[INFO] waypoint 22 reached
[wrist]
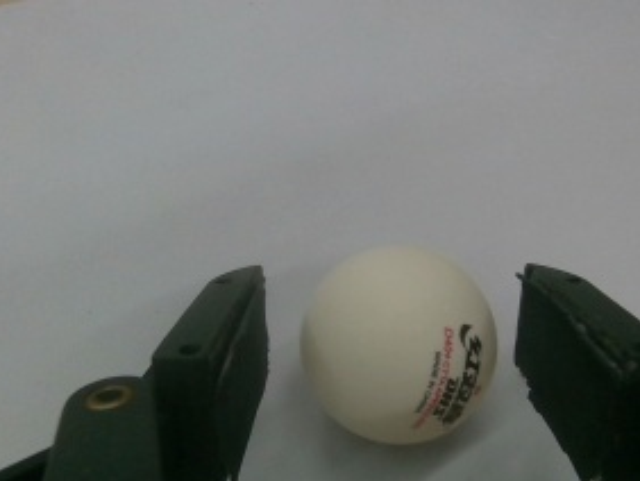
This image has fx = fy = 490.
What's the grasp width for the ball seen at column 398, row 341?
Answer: approx. 37 mm
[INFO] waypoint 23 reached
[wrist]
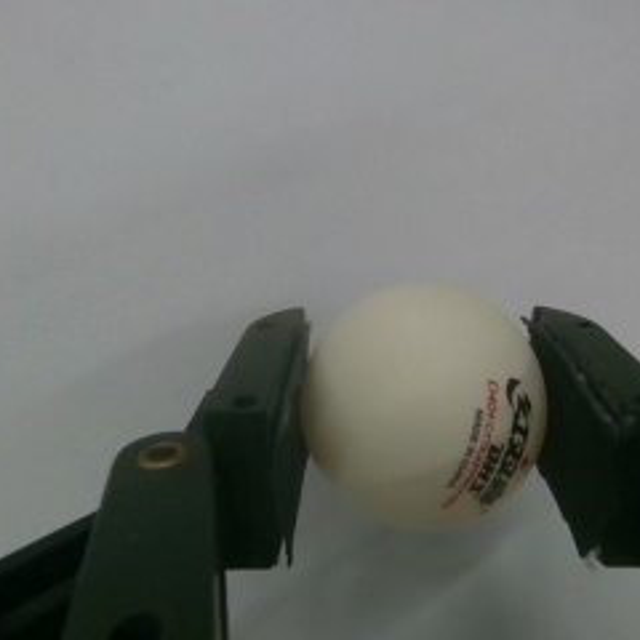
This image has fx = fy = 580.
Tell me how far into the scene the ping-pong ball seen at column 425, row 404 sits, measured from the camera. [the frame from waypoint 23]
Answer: approx. 78 mm
